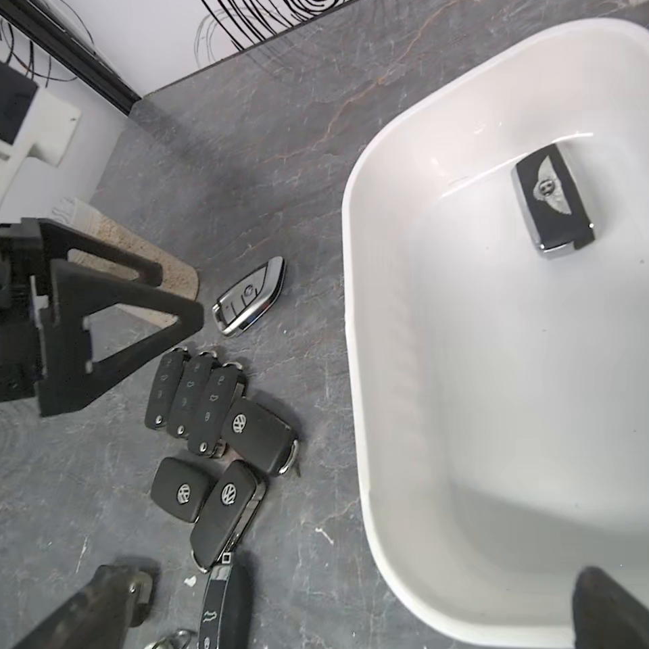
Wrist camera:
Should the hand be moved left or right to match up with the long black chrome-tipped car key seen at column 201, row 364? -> left
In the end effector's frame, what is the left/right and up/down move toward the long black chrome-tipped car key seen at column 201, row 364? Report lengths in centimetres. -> left 12.6; down 11.0
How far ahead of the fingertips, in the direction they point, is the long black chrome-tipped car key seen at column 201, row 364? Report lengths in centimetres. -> 25.4
